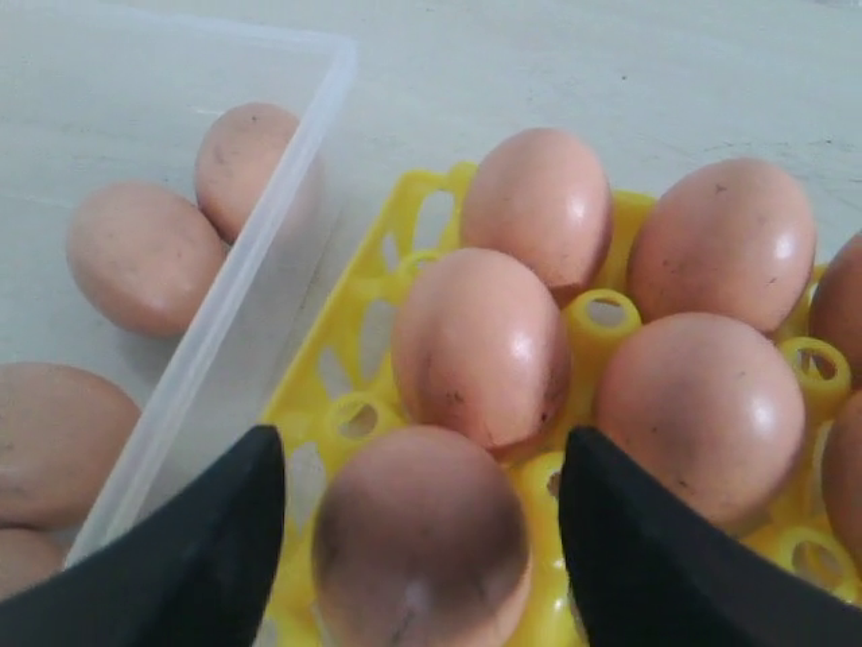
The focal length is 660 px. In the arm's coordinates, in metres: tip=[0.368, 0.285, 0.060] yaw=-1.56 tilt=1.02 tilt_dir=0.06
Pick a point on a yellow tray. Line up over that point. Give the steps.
Yellow tray: pixel (356, 418)
Where the gripper would land: (425, 471)
Offset right in the picture ≈ -0.017 m
Offset up in the picture ≈ 0.020 m
Picture right, in the arm's axes = (cos(yaw), sin(yaw)) = (cos(-1.56), sin(-1.56)) = (0.011, -1.000)
Picture up, in the arm's axes = (-sin(yaw), cos(yaw)) = (1.000, 0.011)
Move = offset right · picture right + offset up · picture up = -0.017 · (0.011, -1.000) + 0.020 · (1.000, 0.011) = (0.020, 0.017) m
New position = tip + move = (0.368, 0.285) + (0.020, 0.017) = (0.388, 0.302) m
Distance to move = √(0.020² + 0.017²) = 0.026 m
Lined up already (within 0.02 m)? 0.026 ≥ 0.02, so no
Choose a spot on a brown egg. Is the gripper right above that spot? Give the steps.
Brown egg: pixel (420, 538)
Where the gripper would land: (425, 471)
Offset right in the picture ≈ 0.000 m
Offset up in the picture ≈ -0.014 m
Picture right, in the arm's axes = (cos(yaw), sin(yaw)) = (cos(-1.56), sin(-1.56)) = (0.011, -1.000)
Picture up, in the arm's axes = (-sin(yaw), cos(yaw)) = (1.000, 0.011)
Move = offset right · picture right + offset up · picture up = 0.000 · (0.011, -1.000) + (-0.014) · (1.000, 0.011) = (-0.014, 0.000) m
New position = tip + move = (0.368, 0.285) + (-0.014, 0.000) = (0.354, 0.285) m
Distance to move = √((-0.014)² + 0.000²) = 0.014 m
Lined up (within 0.02 m)? 0.014 < 0.02, so yes
